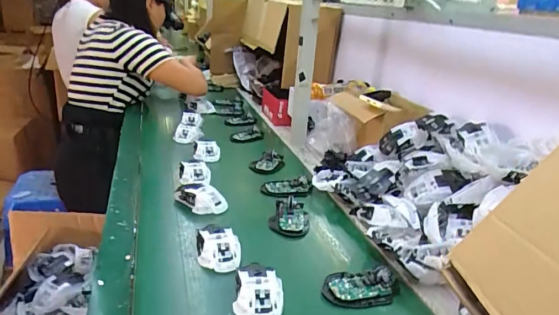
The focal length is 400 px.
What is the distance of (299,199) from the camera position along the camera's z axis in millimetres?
834

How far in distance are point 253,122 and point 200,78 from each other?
24.8 cm

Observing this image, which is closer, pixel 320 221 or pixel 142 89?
pixel 320 221

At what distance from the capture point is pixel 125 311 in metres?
0.52

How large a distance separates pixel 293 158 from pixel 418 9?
0.52 meters

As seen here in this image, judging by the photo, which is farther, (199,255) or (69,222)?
(69,222)

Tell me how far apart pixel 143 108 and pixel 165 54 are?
7.40 inches

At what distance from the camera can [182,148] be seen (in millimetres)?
1088

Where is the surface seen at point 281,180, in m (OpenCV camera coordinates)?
(0.006, 0.052, 0.914)

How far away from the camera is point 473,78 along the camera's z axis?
2.820 feet

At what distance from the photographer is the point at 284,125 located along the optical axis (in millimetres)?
1302

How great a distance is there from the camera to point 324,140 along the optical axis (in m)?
1.06

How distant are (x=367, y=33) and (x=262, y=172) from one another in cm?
59.9

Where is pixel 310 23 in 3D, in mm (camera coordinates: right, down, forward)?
(75, -328, 991)

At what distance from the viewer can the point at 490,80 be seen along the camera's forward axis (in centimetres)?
83.9

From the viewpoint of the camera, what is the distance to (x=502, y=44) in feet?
2.55

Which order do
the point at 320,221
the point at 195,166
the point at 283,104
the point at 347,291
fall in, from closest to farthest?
1. the point at 347,291
2. the point at 320,221
3. the point at 195,166
4. the point at 283,104

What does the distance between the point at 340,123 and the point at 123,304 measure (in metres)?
0.66

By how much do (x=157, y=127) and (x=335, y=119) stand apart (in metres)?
0.55

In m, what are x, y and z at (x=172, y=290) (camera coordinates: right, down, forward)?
(-0.161, 0.200, 0.606)

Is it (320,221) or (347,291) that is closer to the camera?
(347,291)

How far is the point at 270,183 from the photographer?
0.89 metres

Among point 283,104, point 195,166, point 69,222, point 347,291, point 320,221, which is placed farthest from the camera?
point 283,104
